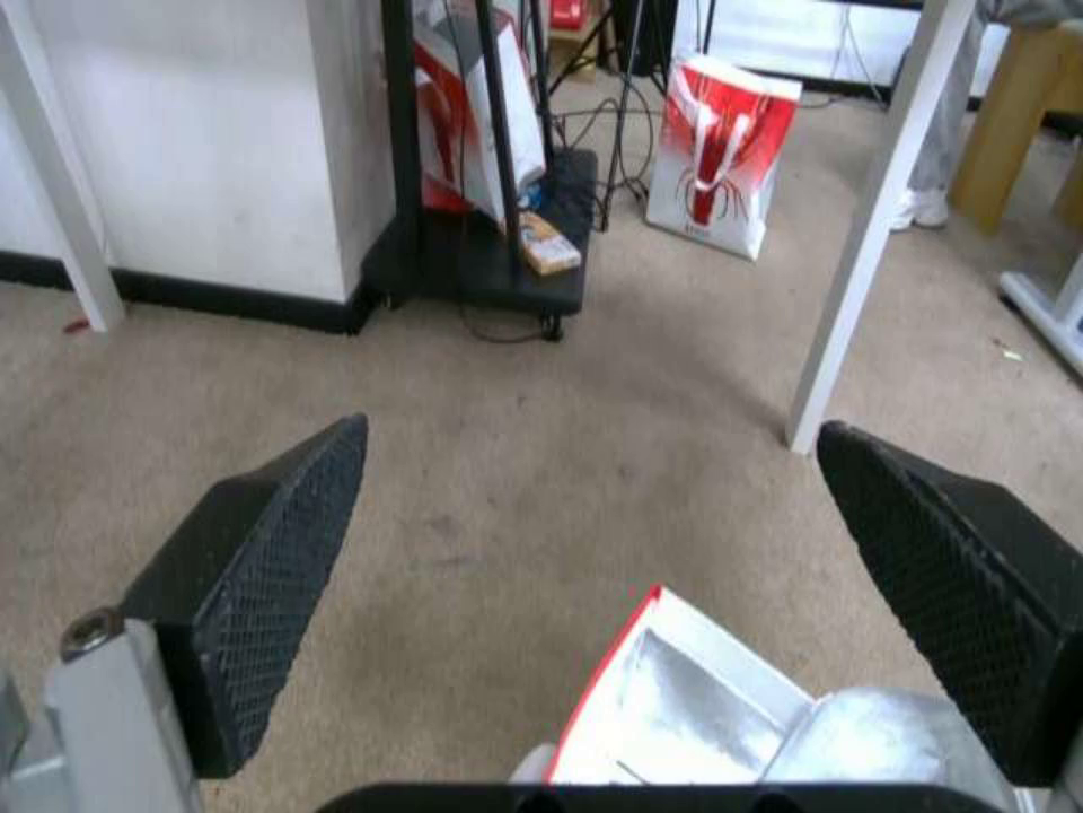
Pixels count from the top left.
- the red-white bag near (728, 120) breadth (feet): 0.9
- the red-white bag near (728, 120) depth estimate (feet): 4.0
